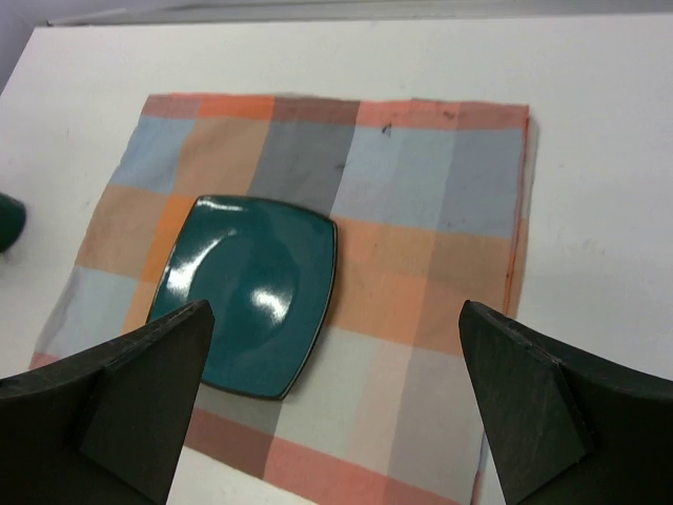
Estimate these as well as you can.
the point at (518, 134) distance from viewpoint: 38.0 cm
the point at (453, 307) to the point at (564, 430) dist: 27.7 cm
sensor-to-point at (417, 120) distance: 41.6 cm
z offset the point at (297, 372) from the point at (39, 435): 29.3 cm
